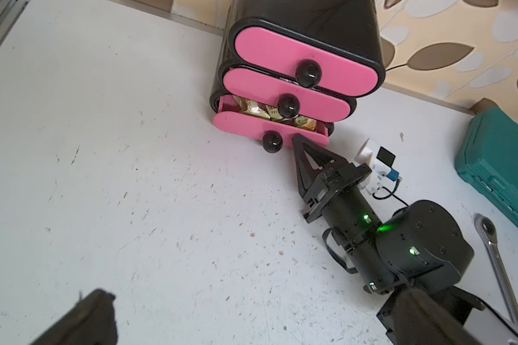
[request] Which direction and how far sideways to align the fingertips with the bottom drawer at (x=231, y=122)? Use metres. Round it.
[reply] left by 0.04 m
[request] Left or right of the claw is the round black knob at (x=307, y=74)?
[reply] right
[request] Ignoring left-right and up-down, how far ahead of the fingers along the tool axis is the round black knob at (x=307, y=74)? Use metres. Round it.
[reply] 0.26 m
